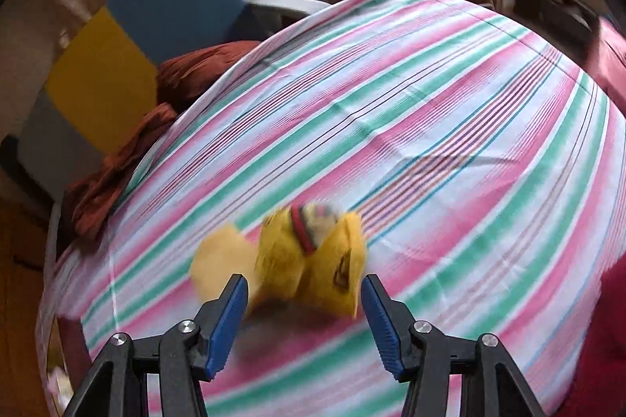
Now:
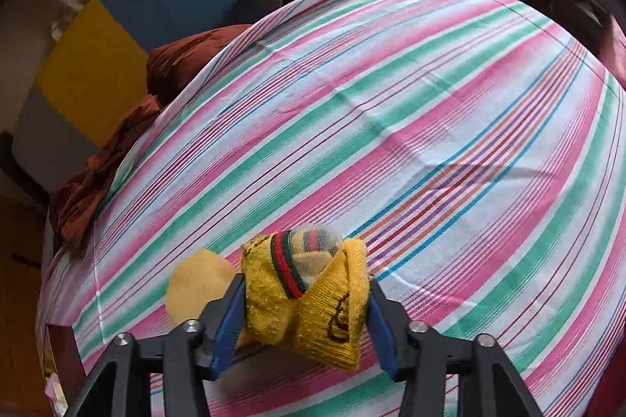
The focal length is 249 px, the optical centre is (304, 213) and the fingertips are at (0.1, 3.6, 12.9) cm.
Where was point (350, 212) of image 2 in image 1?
[346, 195]
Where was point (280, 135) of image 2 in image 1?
[288, 138]
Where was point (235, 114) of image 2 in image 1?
[248, 122]
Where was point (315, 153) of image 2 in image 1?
[317, 151]
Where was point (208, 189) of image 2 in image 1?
[226, 182]
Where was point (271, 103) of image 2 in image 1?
[279, 112]
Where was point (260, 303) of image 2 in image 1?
[281, 260]
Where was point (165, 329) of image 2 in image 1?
[184, 305]
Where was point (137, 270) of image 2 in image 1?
[155, 257]
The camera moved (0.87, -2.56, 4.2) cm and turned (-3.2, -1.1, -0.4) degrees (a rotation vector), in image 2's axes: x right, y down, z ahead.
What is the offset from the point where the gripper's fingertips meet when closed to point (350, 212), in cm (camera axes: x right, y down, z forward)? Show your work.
Same point in image 1: (346, 195)
Lens distortion: small
With the camera's turn undone = (346, 195) rotated by (3.2, 1.1, 0.4) degrees = (351, 181)
Parallax in y = 181 - 212 = -31 px
Pixels from centre = 181 - 213 = -32 px
Depth = (focal length * move down - pixels from centre * move ahead) / parallax = (249 * (-2.56) - (-32) * 4.2) / (-31) = (-637.44 - (-134.4)) / (-31) = -503.04 / (-31) = 16.2 cm
Right of the camera = (x - centre x) * depth / focal length = (350 - 304) * 16.2 / 249 = 3.0 cm
Down from the camera = (y - centre y) * depth / focal length = (212 - 213) * 16.2 / 249 = -0.1 cm
From the fingertips = (right, down, depth) - fingertips = (3.0, -0.1, 16.2) - (0.1, 3.6, 12.9) = (2.9, -3.7, 3.3) cm
If I closed now, would that point be between the fingertips? no
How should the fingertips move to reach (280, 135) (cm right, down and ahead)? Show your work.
Same point in image 1: (288, 138)
Lens distortion: small
With the camera's turn undone = (288, 138) rotated by (3.2, 1.1, 0.4) degrees = (293, 123)
Parallax in x = 293 - 280 = 13 px
Pixels from centre = 293 - 304 = -11 px
Depth = (focal length * move right - pixels from centre * move ahead) / parallax = (249 * 0.87 - (-11) * 4.2) / 13 = (216.63 - (-46.2)) / 13 = 262.83 / 13 = 20.2 cm
Right of the camera: about -2.0 cm
Down from the camera: about -6.6 cm
From the fingertips = (right, down, depth) - fingertips = (-2.0, -6.6, 20.2) - (0.1, 3.6, 12.9) = (-2.1, -10.2, 7.3) cm
If I closed now, would that point be between the fingertips? no
